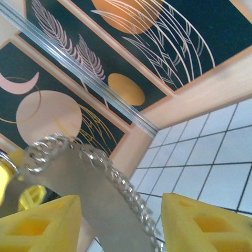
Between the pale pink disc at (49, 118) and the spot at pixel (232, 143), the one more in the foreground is the spot at pixel (232, 143).
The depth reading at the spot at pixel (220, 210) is 73 mm.
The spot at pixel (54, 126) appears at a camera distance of 819 mm.
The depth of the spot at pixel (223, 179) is 430 mm.
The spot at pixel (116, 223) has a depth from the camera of 151 mm.
